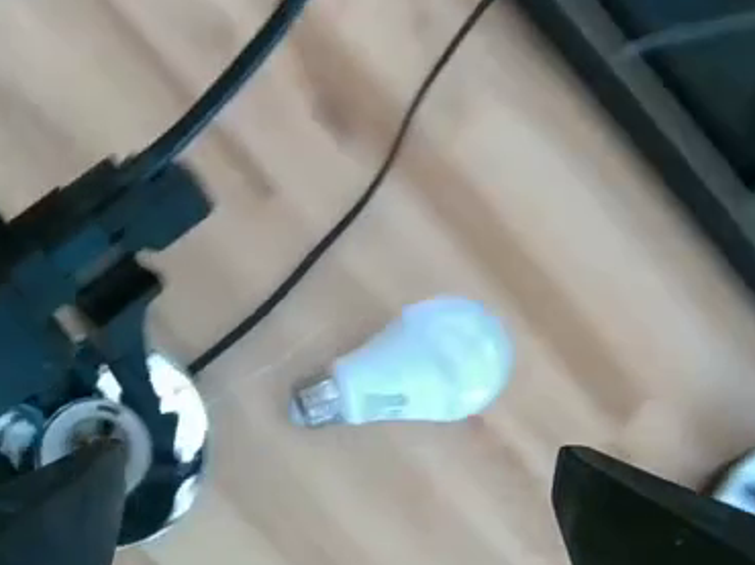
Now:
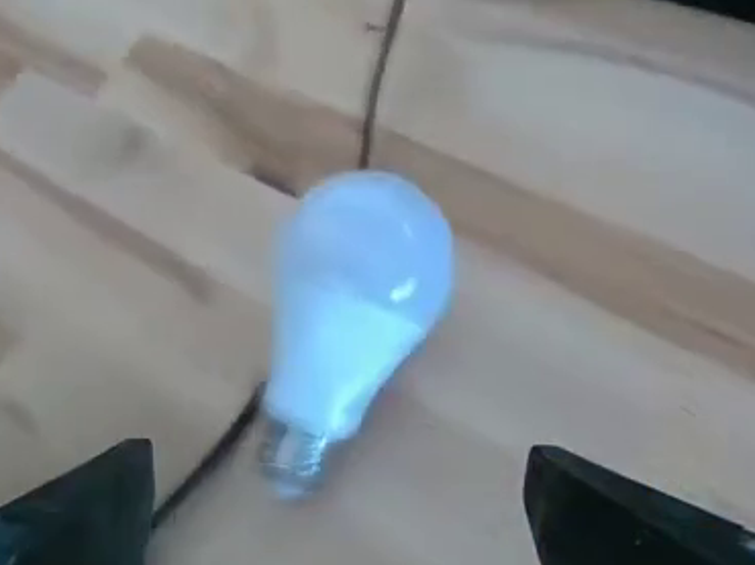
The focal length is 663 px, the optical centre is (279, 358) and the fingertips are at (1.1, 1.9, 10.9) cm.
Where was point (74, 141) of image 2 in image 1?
[173, 10]
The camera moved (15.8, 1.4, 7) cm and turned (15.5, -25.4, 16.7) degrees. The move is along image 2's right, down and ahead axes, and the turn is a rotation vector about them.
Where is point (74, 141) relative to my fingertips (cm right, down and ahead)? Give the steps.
In image 1: (173, 10)
Lens distortion: small
Without the rotation = (173, 10) rotated by (-15.5, 25.4, -16.7) degrees = (403, 213)
Disparity in x = 403 - 74 = 329 px
Pixels from centre = 403 - 279 = 124 px
Depth = (focal length * move right - pixels from centre * move ahead) / disparity = (663 * 15.8 - 124 * 7) / 329 = (10475.4 - 868) / 329 = 9607.4 / 329 = 29.2 cm
Right of the camera = (x - centre x) * depth / focal length = (74 - 279) * 29.2 / 663 = -9.0 cm
Down from the camera = (y - centre y) * depth / focal length = (141 - 358) * 29.2 / 663 = -9.6 cm
From the fingertips = (right, down, depth) - fingertips = (-9.0, -9.6, 29.2) - (1.1, 1.9, 10.9) = (-10.1, -11.5, 18.3) cm
Between the fingers? no
